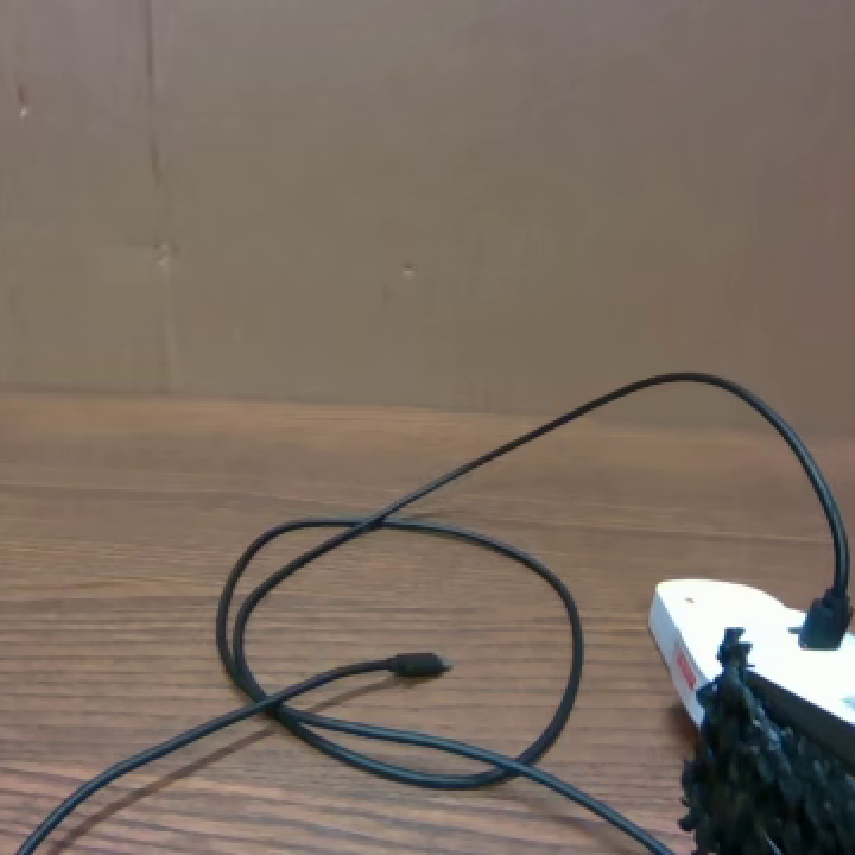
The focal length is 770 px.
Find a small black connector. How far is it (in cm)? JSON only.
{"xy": [830, 613], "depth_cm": 29.0}
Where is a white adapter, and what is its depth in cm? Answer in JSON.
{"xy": [704, 606], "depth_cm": 36.3}
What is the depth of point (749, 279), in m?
0.580
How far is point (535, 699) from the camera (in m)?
0.347
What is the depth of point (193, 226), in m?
0.597
